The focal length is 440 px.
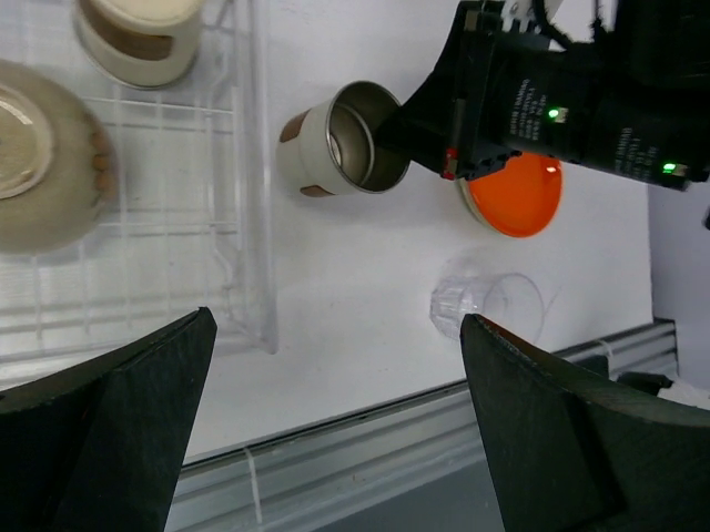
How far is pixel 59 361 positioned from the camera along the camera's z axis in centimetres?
32.1

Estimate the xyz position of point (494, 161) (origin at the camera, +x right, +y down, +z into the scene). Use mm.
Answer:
(93, -71, 285)

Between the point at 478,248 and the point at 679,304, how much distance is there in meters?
0.422

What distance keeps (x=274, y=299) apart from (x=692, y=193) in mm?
647

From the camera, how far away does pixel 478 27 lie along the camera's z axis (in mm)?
228

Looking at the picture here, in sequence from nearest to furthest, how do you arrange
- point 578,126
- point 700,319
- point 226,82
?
1. point 578,126
2. point 226,82
3. point 700,319

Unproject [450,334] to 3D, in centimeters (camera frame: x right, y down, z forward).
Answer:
(11.0, 7.4, 49.1)

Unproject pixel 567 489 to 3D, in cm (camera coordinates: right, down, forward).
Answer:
(3.7, 3.8, 7.5)

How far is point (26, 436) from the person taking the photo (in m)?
0.066

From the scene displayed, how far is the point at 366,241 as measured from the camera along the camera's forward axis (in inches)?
17.28

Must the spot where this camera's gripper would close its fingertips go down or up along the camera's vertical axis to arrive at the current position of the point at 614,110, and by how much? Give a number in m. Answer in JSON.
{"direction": "up", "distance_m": 0.094}

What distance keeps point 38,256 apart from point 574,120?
362 mm

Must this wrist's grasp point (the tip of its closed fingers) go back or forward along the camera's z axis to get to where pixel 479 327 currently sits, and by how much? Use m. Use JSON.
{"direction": "back", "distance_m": 0.021}

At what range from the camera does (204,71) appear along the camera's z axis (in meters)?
0.363

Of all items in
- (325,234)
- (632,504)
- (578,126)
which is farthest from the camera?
(325,234)

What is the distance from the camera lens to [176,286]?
1.175 feet

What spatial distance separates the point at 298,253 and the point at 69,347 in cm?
19.7

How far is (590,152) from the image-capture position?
22.2 cm

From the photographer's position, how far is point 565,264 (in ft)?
1.897

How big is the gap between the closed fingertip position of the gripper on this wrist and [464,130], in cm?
16.2

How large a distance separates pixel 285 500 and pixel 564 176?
512 mm

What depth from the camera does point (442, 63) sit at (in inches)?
10.61

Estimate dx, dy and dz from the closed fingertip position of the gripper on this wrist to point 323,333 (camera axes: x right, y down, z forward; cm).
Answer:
(-2.3, 4.4, 27.0)

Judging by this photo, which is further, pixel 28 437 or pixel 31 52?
pixel 31 52

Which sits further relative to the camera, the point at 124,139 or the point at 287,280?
the point at 287,280

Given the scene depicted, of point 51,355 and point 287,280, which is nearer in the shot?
point 51,355

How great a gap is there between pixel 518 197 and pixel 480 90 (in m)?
0.304
